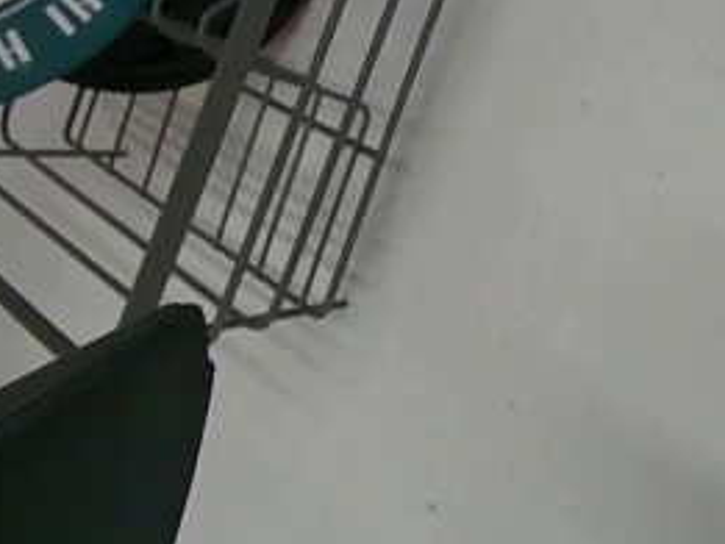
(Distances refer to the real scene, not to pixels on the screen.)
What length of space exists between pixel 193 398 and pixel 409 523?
25.6cm

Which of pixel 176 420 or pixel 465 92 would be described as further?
pixel 465 92

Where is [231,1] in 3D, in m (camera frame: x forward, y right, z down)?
(0.440, -0.050, -0.107)

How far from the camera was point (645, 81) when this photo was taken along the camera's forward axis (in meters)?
0.340

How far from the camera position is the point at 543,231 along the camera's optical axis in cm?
36.4

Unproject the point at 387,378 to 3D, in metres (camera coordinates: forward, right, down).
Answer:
(0.408, 0.010, 0.038)

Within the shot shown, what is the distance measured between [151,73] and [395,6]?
0.101 m

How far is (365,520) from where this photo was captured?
1.341ft

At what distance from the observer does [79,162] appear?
0.578m

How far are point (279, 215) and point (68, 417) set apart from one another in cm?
34.5

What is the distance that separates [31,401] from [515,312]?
10.53 inches

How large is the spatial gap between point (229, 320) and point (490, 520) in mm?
132

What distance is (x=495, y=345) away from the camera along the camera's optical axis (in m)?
0.373

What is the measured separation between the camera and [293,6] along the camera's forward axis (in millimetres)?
468

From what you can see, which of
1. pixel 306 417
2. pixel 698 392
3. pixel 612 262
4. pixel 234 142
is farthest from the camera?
pixel 234 142

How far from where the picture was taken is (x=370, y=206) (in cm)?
42.5

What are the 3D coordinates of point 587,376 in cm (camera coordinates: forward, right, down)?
(34.5, 7.1, 3.3)

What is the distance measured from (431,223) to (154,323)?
266mm

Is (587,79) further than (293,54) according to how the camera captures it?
No

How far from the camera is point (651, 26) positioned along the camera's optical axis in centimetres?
34.1

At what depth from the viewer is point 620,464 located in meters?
0.333

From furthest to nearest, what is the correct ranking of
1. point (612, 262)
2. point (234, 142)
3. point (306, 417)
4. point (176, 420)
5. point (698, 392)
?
point (234, 142) → point (306, 417) → point (612, 262) → point (698, 392) → point (176, 420)
